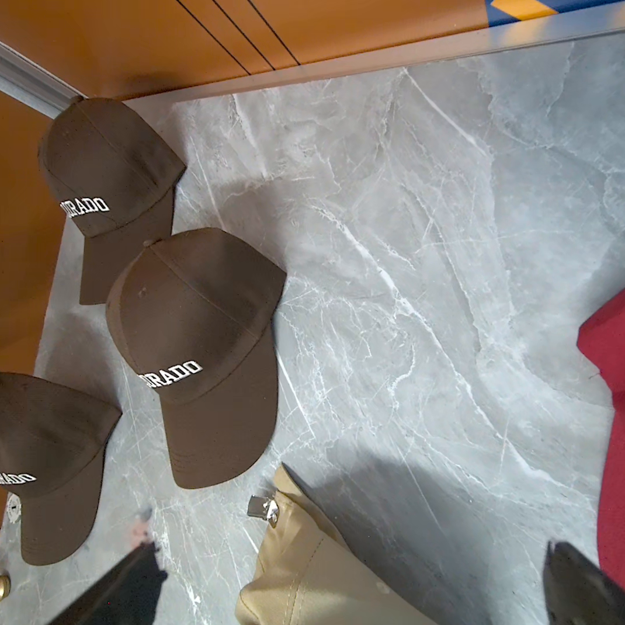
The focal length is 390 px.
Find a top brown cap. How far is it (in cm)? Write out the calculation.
Location: (113, 169)
Opposite edges: (64, 209), (180, 176)
Apparent size = √((180 - 64)² + (209 - 176)²) = 121 px
Physical size ≈ 13.5 cm
Distance = focal length × physical size / apparent size = 390 × 13.5 / 121 = 43.5 cm
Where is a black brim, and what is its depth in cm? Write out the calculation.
Location: (113, 249)
Opposite edges: (80, 285), (173, 188)
Apparent size = √((173 - 80)² + (285 - 188)²) = 134 px
Physical size ≈ 16.3 cm
Distance = focal length × physical size / apparent size = 390 × 16.3 / 134 = 47.4 cm
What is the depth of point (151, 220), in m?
0.47
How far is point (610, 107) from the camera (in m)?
0.28
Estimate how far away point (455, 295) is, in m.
0.31
